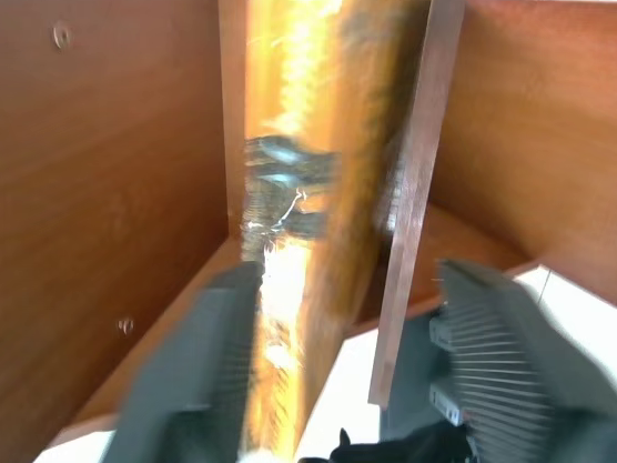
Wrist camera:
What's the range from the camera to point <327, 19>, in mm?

114 millimetres

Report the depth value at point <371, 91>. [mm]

142 millimetres

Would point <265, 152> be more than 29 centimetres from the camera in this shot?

no

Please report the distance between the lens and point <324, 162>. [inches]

5.1 inches

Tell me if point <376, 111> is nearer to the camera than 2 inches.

no

